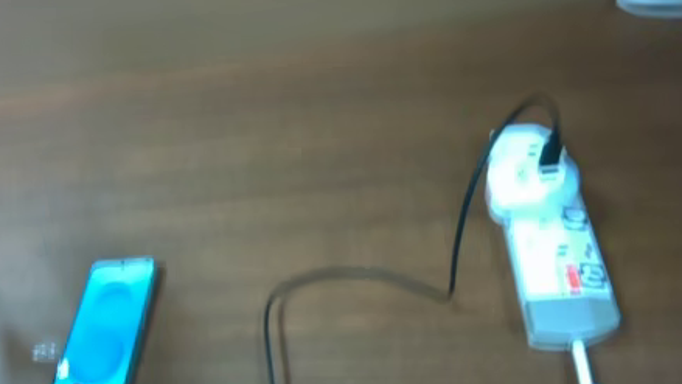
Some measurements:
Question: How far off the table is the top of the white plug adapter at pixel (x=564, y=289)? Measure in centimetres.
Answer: The top of the white plug adapter at pixel (x=564, y=289) is 5.9 centimetres above the table.

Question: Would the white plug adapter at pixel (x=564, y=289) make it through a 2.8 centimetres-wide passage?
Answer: No

